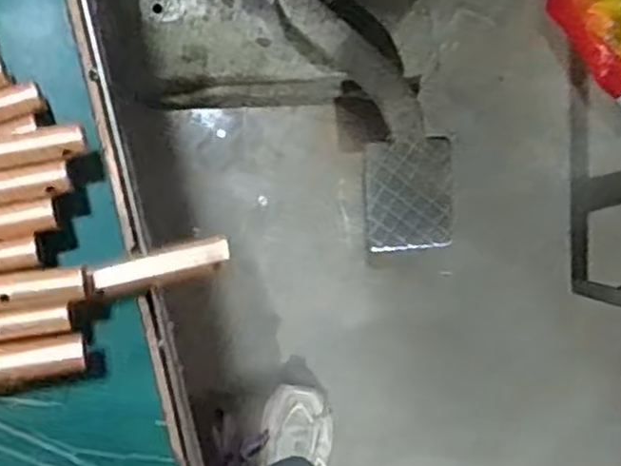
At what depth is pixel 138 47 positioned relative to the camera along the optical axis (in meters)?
1.03

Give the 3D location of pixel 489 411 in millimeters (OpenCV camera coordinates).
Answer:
(279, 278, 1165)

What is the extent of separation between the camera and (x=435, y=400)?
117.4cm

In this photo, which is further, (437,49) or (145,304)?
(437,49)

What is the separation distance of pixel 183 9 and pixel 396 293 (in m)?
0.52

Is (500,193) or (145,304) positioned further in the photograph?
(500,193)

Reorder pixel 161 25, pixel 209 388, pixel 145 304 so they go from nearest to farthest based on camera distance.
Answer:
pixel 145 304
pixel 161 25
pixel 209 388

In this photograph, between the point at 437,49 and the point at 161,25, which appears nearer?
the point at 161,25

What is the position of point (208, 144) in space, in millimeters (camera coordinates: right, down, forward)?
(-153, -134, 1129)

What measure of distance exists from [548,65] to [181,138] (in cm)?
59.7

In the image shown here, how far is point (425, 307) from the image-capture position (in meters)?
1.16

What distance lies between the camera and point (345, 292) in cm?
114.6

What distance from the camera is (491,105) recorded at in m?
1.17

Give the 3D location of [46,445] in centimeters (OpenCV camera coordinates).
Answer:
(-14.2, 11.4, 40.6)

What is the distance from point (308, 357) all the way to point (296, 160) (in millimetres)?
303

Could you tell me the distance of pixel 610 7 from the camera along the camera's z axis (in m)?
1.05

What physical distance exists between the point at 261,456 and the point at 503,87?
682 millimetres

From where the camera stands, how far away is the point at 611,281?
3.777 ft

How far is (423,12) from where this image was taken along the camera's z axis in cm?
105.2

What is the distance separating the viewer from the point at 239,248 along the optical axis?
114.0 centimetres

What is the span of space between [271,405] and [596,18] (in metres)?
0.73

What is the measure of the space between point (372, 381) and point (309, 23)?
1.806 feet

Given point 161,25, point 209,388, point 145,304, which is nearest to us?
point 145,304
